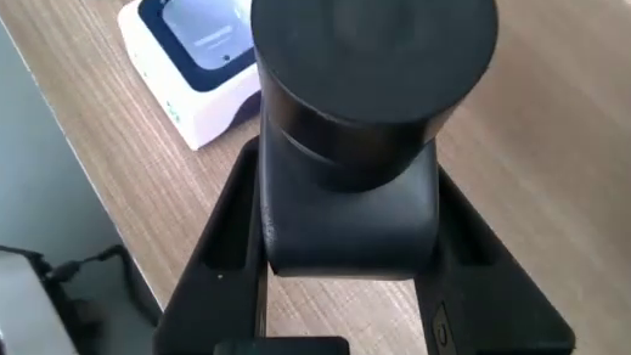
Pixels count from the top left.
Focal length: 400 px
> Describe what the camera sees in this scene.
A black object with a round, flat top is close to the camera, between the two black fingers of a gripper. Below it is a wood-grain surface with a white and dark blue device near the top left. A grey area with a black cable shows past the edge on the left.
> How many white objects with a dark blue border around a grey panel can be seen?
Just one
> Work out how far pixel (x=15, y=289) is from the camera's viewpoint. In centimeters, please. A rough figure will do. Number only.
73
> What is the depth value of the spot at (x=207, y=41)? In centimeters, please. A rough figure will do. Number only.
24
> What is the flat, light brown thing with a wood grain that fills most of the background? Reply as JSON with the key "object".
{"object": "tabletop"}
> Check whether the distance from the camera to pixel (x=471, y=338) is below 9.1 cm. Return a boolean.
True
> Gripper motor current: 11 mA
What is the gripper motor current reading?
The gripper motor current is 11 mA.
